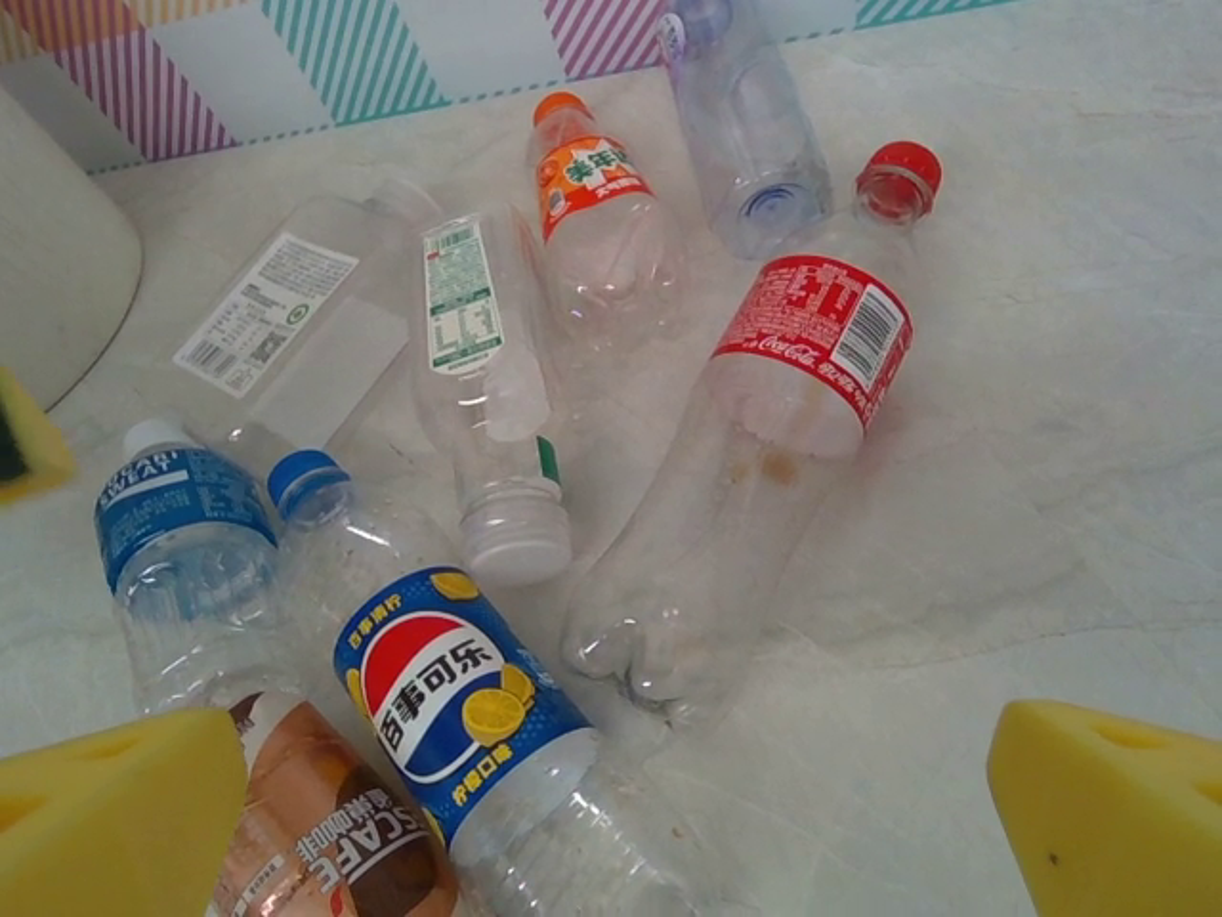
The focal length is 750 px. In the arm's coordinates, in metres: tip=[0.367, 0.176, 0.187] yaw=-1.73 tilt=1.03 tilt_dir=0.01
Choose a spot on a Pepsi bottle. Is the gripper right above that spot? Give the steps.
Pepsi bottle: at (449, 707)
Going straight down, the gripper lands at: (757, 846)
Error right in the picture: about -0.082 m
Error up in the picture: about 0.035 m
Picture right, in the arm's axes = (cos(yaw), sin(yaw)) = (cos(-1.73), sin(-1.73)) = (-0.159, -0.987)
Picture up, in the arm's axes = (-sin(yaw), cos(yaw)) = (0.987, -0.159)
Move = error right * picture right + error up * picture up = -0.082 * (-0.159, -0.987) + 0.035 * (0.987, -0.159) = (0.048, 0.075) m
New position = tip + move = (0.367, 0.176) + (0.048, 0.075) = (0.415, 0.251) m
Distance to move = sqrt(0.048^2 + 0.075^2) = 0.089 m
Lined up (within 0.02 m)? 0.089 >= 0.02, so no
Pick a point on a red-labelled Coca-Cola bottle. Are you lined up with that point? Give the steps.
Red-labelled Coca-Cola bottle: at (764, 440)
Going straight down, the gripper lands at: (757, 846)
Error right in the picture: about 0.020 m
Error up in the picture: about 0.112 m
Picture right, in the arm's axes = (cos(yaw), sin(yaw)) = (cos(-1.73), sin(-1.73)) = (-0.159, -0.987)
Picture up, in the arm's axes = (-sin(yaw), cos(yaw)) = (0.987, -0.159)
Move = error right * picture right + error up * picture up = 0.020 * (-0.159, -0.987) + 0.112 * (0.987, -0.159) = (0.107, -0.038) m
New position = tip + move = (0.367, 0.176) + (0.107, -0.038) = (0.474, 0.138) m
Distance to move = sqrt(0.107^2 + (-0.038)^2) = 0.114 m
Lined up (within 0.02 m)? 0.114 >= 0.02, so no
